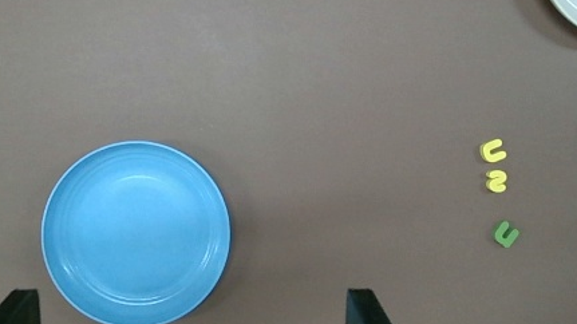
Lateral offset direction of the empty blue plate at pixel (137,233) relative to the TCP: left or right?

left

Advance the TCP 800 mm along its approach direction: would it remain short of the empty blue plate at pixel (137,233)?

no

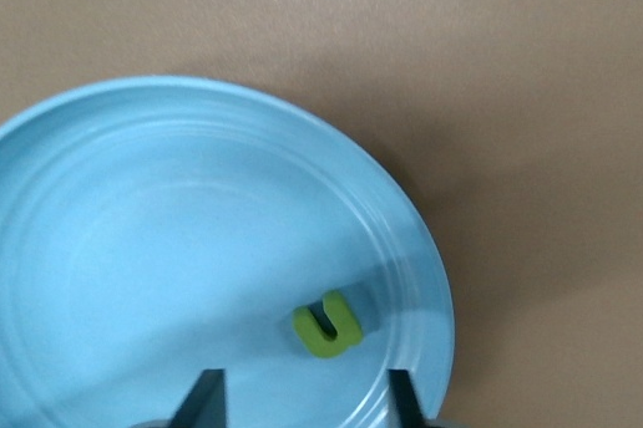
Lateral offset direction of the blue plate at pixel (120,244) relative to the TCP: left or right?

left

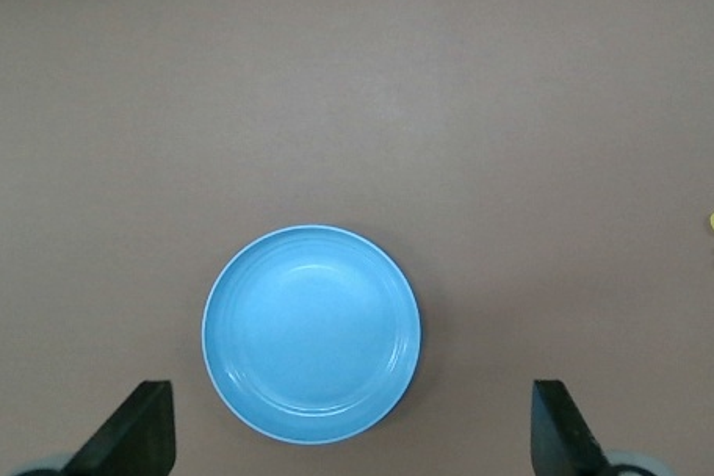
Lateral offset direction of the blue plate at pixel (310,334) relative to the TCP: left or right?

left

